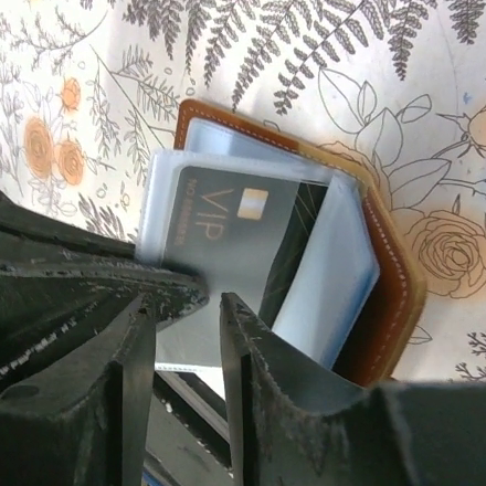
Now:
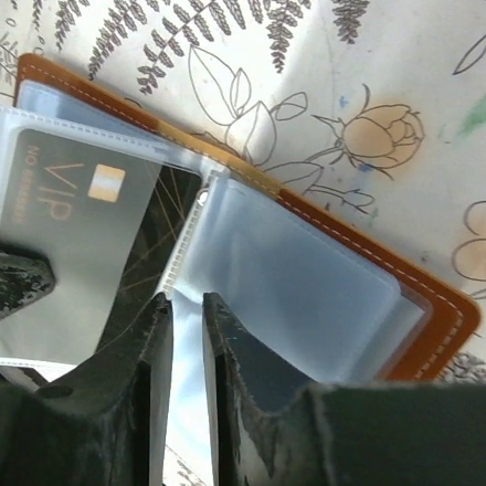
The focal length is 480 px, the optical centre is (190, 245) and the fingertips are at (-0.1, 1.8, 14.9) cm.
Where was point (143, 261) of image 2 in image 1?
[283, 271]
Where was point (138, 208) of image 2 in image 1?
[280, 223]
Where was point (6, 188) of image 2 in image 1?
[170, 216]
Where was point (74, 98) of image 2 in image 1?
[222, 131]
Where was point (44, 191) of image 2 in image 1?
[201, 216]
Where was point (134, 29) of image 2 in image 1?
[269, 61]
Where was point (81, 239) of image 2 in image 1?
[231, 255]
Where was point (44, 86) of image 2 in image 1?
[199, 124]
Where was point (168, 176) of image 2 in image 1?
[305, 192]
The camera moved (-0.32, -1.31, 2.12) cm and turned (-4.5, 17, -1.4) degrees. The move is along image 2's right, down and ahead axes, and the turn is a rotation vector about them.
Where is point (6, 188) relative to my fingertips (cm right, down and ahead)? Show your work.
Same point in image 1: (170, 216)
Lens distortion: small
Corrected for the turn = (170, 216) rotated by (4.5, -17, 1.4) degrees = (22, 172)
Shift in x = 22 − 6 = 16 px
Pixels from centre = 22 − 190 = -168 px
Depth = (focal length × move right − pixels from centre × move ahead) / shift = (480 × (-0.32) − (-168) × 2.12) / 16 = (-153.6 − (-356.16)) / 16 = 202.56 / 16 = 12.7 cm
Right of the camera = (x − centre x) × depth / focal length = (6 − 190) × 12.7 / 480 = -4.9 cm
Down from the camera = (y − centre y) × depth / focal length = (188 − 245) × 12.7 / 480 = -1.5 cm
From the fingertips = (right, down, depth) − fingertips = (-4.9, -1.5, 12.7) − (-0.1, 1.8, 14.9) = (-4.8, -3.3, -2.2) cm
Between the fingers? no
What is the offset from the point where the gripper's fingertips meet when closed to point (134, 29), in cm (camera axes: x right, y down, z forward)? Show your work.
Same point in image 1: (269, 61)
Lens distortion: small, but the shift is too small to rely on once the turn is undone
Depth by eye ≈ 14.9 cm
Right of the camera = (x − centre x) × depth / focal length = (134 − 190) × 14.9 / 480 = -1.7 cm
Down from the camera = (y − centre y) × depth / focal length = (29 − 245) × 14.9 / 480 = -6.7 cm
From the fingertips = (right, down, depth) − fingertips = (-1.7, -6.7, 14.9) − (-0.1, 1.8, 14.9) = (-1.6, -8.5, 0.0) cm
Between the fingers? no
